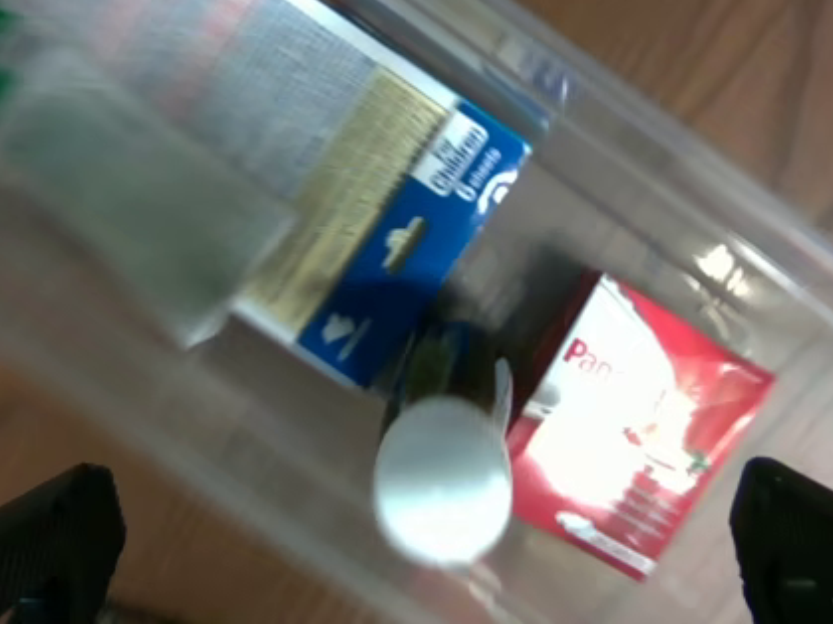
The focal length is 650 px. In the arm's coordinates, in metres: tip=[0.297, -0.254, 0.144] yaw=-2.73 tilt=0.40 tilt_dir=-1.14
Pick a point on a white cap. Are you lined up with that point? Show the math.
White cap: at (442, 466)
Going straight down, the gripper lands at: (407, 412)
Error right in the picture ≈ 0.008 m
Error up in the picture ≈ -0.010 m
Picture right, in the arm's axes = (cos(yaw), sin(yaw)) = (cos(-2.73), sin(-2.73)) = (-0.916, -0.400)
Picture up, in the arm's axes = (-sin(yaw), cos(yaw)) = (0.400, -0.916)
Move = error right * picture right + error up * picture up = 0.008 * (-0.916, -0.400) + (-0.010) * (0.400, -0.916) = (-0.011, 0.006) m
New position = tip + move = (0.297, -0.254) + (-0.011, 0.006) = (0.286, -0.248) m
Distance to move = sqrt((-0.011)^2 + 0.006^2) = 0.013 m
Lined up (within 0.02 m)? 0.013 < 0.02, so yes
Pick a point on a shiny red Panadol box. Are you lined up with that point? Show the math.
Shiny red Panadol box: at (637, 416)
Going straight down, the gripper lands at: (407, 412)
Error right in the picture ≈ 0.075 m
Error up in the picture ≈ -0.022 m
Picture right, in the arm's axes = (cos(yaw), sin(yaw)) = (cos(-2.73), sin(-2.73)) = (-0.916, -0.400)
Picture up, in the arm's axes = (-sin(yaw), cos(yaw)) = (0.400, -0.916)
Move = error right * picture right + error up * picture up = 0.075 * (-0.916, -0.400) + (-0.022) * (0.400, -0.916) = (-0.077, -0.010) m
New position = tip + move = (0.297, -0.254) + (-0.077, -0.010) = (0.220, -0.264) m
Distance to move = sqrt((-0.077)^2 + (-0.010)^2) = 0.078 m
Lined up (within 0.02 m)? 0.078 >= 0.02, so no
